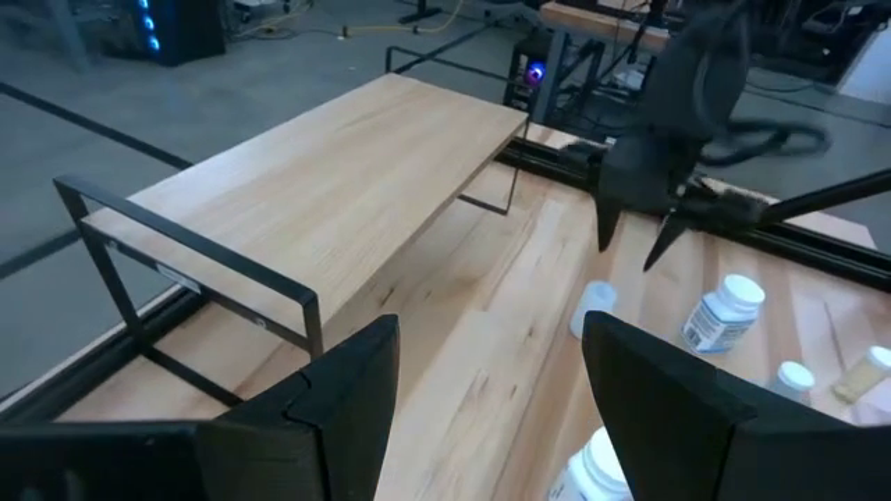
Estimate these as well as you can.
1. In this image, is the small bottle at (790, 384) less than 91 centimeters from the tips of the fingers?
yes
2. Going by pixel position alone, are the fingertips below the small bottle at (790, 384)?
no
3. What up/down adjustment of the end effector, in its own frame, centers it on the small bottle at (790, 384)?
18.5 centimeters down
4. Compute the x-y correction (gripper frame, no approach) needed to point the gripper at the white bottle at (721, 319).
25.9 centimeters right; 15.7 centimeters down
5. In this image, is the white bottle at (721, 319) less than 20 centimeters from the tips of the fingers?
no
